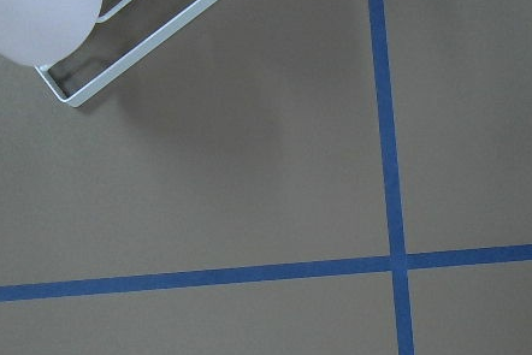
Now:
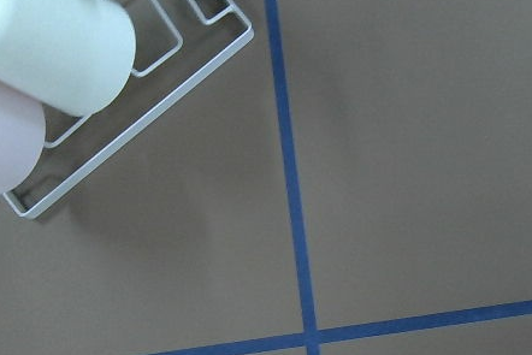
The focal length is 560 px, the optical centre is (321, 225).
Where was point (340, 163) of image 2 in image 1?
[440, 59]
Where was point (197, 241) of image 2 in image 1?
[269, 144]
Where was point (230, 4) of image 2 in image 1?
out of view
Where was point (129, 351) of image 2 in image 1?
[186, 268]
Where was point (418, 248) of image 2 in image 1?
[528, 164]
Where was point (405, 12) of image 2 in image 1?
out of view
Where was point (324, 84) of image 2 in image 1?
out of view
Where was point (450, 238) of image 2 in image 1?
out of view
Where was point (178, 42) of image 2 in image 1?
out of view
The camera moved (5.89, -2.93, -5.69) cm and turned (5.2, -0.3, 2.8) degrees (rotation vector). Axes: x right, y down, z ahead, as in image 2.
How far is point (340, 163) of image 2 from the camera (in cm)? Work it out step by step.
Match in image 1: (440, 59)
Lens distortion: small
With the camera's turn undone = (440, 59) rotated by (-5.2, 0.3, -2.8) degrees = (433, 107)
Parallax in x = 433 - 340 = 93 px
Pixels from centre = 433 - 321 = 112 px
Depth = (focal length * move right - pixels from centre * move ahead) / parallax = (560 * 5.89 - 112 * (-5.69)) / 93 = (3298.4 - (-637.28)) / 93 = 3935.68 / 93 = 42.3 cm
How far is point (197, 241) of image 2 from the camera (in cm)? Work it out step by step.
Match in image 1: (269, 144)
Lens distortion: small
With the camera's turn undone = (269, 144) rotated by (-5.2, 0.3, -2.8) degrees = (270, 198)
Parallax in x = 270 - 197 = 73 px
Pixels from centre = 270 - 321 = -51 px
Depth = (focal length * move right - pixels from centre * move ahead) / parallax = (560 * 5.89 - (-51) * (-5.69)) / 73 = (3298.4 - 290.19) / 73 = 3008.21 / 73 = 41.2 cm
